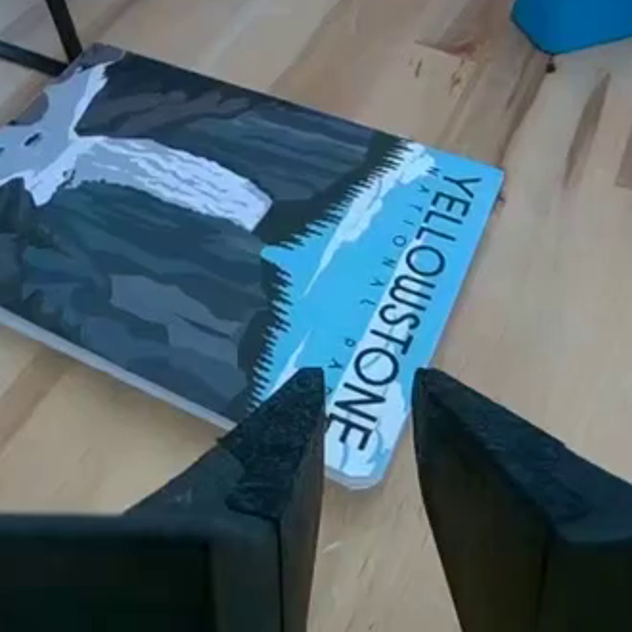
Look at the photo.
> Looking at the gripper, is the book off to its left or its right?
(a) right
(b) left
b
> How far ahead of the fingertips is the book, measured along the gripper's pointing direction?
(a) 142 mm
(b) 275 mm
a
